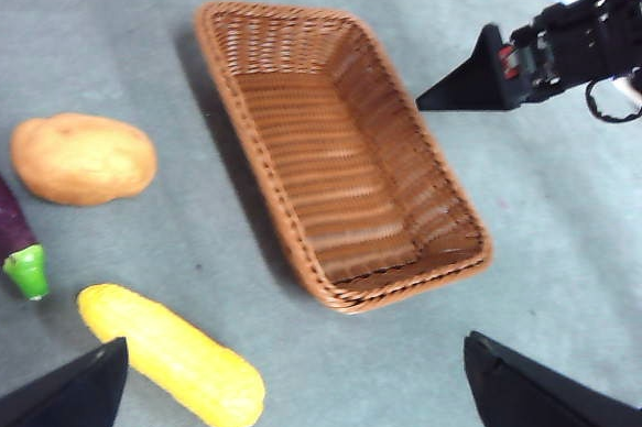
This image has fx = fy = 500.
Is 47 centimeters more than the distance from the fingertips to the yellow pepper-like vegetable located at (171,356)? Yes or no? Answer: yes
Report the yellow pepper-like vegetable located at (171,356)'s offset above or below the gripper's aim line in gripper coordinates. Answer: down by 9.4 centimeters
